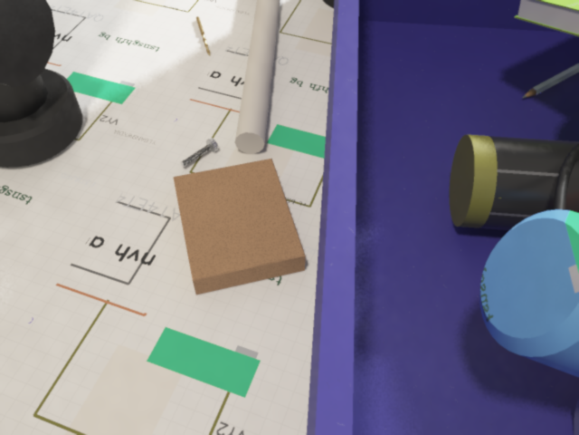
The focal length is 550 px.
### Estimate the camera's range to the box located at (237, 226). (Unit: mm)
I'd say 397 millimetres.

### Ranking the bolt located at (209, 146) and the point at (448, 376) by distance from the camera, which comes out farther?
My answer is the bolt located at (209, 146).

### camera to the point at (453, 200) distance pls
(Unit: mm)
Around 421 millimetres.

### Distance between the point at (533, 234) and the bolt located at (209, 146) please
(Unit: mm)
Approximately 293 millimetres.

